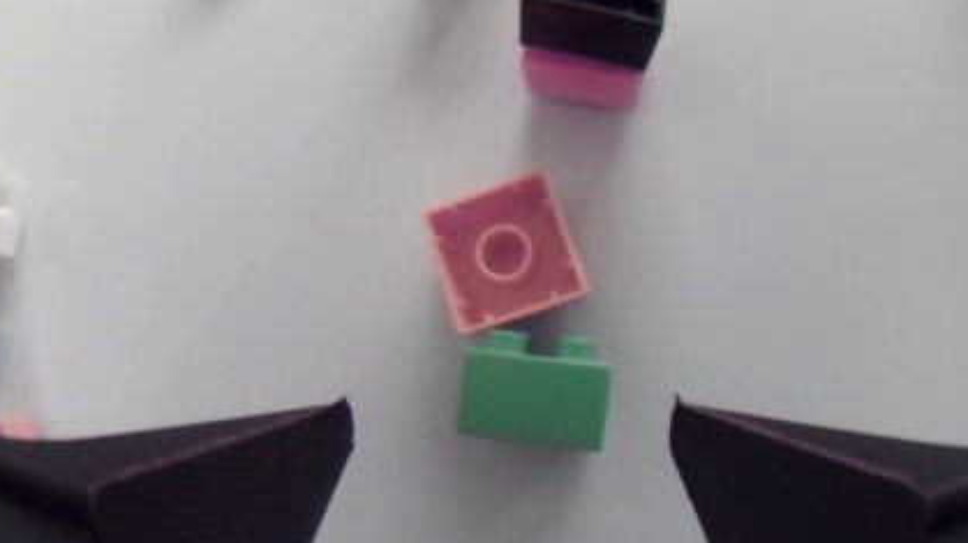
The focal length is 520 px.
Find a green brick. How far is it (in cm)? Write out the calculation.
Pixel: (534, 398)
Opposite edges: (462, 379), (608, 397)
Span in the image = sqrt((608 - 462)^2 + (397 - 379)^2) = 147 px
Real span ≈ 3.0 cm
Depth = focal length * real span / span in the image = 520 * 3.0 / 147 = 10.6 cm
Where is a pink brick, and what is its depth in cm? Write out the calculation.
Pixel: (497, 234)
Opposite edges: (439, 275), (566, 232)
Span in the image = sqrt((566 - 439)^2 + (275 - 232)^2) = 134 px
Real span ≈ 3.2 cm
Depth = focal length * real span / span in the image = 520 * 3.2 / 134 = 12.4 cm
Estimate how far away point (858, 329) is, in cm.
13.0
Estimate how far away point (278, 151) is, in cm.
15.8
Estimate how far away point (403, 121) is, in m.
0.153
